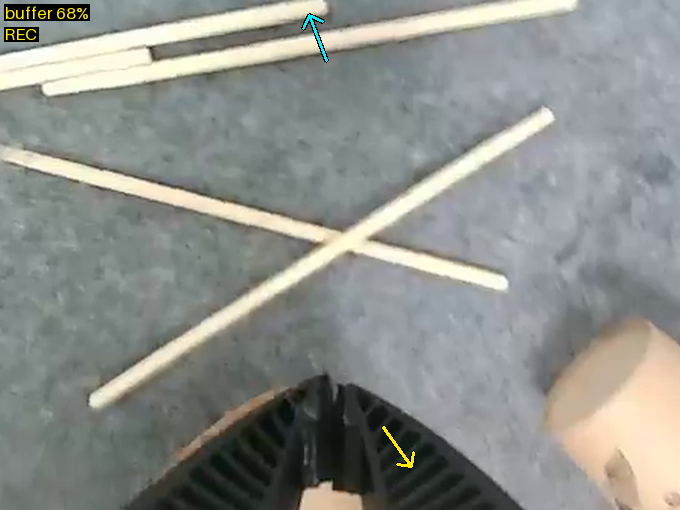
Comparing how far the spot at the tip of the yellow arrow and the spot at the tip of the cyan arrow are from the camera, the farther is the spot at the tip of the cyan arrow.
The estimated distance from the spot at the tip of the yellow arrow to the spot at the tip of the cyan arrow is 19.4 cm.
